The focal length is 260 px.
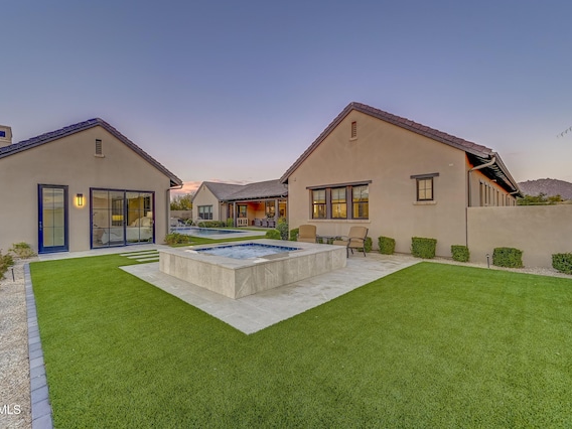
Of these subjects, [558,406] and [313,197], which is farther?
[313,197]

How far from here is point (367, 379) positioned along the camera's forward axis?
2.72 m

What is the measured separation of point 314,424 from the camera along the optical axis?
212cm

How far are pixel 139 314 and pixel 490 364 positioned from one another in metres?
5.09

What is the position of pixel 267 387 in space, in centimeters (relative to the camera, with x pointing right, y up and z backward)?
(-19, -173, -255)

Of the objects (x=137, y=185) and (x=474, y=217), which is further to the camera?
(x=137, y=185)

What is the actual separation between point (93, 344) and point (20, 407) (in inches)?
42.6

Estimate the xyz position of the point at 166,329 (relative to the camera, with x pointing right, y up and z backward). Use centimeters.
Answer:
(-182, -176, -380)

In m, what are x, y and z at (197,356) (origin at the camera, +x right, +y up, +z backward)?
(-1.08, -1.74, -3.06)

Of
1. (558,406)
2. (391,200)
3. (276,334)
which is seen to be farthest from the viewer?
(391,200)

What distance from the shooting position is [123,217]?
1303 cm

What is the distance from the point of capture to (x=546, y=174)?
23.0 metres

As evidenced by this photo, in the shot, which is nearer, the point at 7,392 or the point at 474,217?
the point at 7,392

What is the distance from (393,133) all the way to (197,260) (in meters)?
9.51

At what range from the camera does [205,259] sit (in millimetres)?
5990

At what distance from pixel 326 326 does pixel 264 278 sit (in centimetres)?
207

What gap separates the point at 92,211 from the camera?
11.9 m

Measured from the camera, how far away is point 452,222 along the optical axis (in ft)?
32.0

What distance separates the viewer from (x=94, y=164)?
12.0 meters

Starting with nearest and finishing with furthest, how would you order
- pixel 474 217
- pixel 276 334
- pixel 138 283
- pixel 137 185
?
pixel 276 334 → pixel 138 283 → pixel 474 217 → pixel 137 185

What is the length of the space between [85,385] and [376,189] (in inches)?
445

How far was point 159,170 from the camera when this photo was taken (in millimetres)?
14149

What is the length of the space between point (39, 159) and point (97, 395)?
12.8 meters
